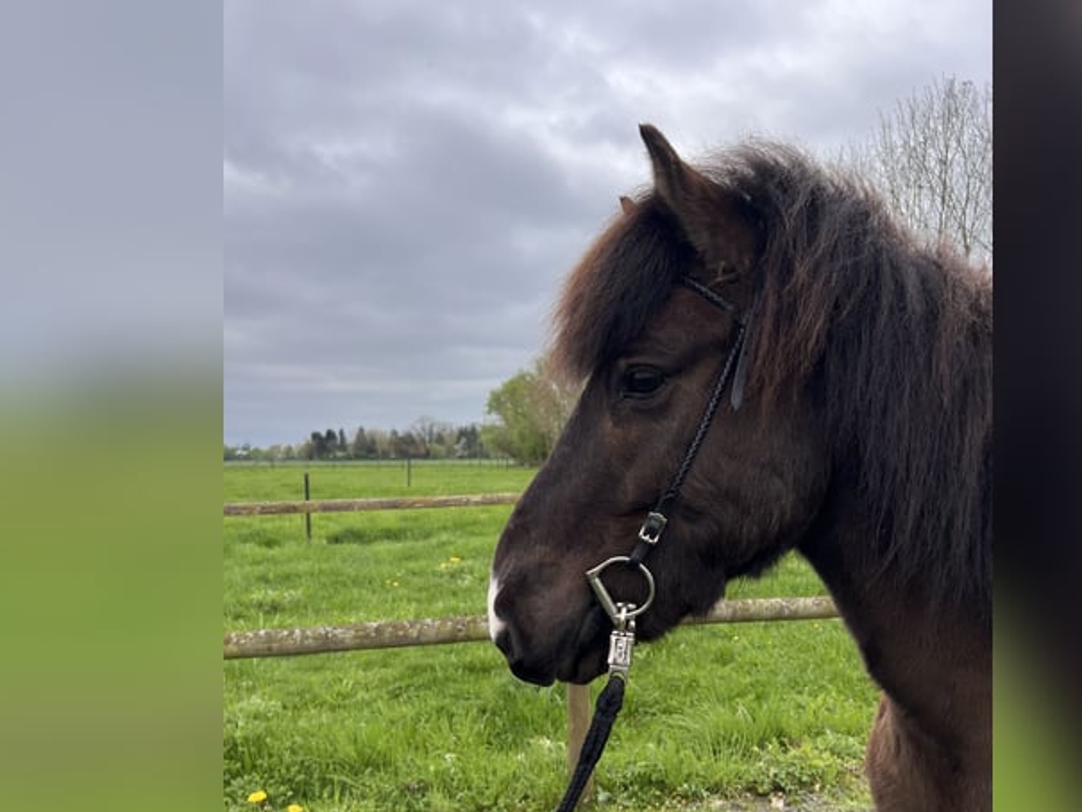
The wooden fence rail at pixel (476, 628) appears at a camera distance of 12.8 feet.
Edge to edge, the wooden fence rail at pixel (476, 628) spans 0.3 feet.
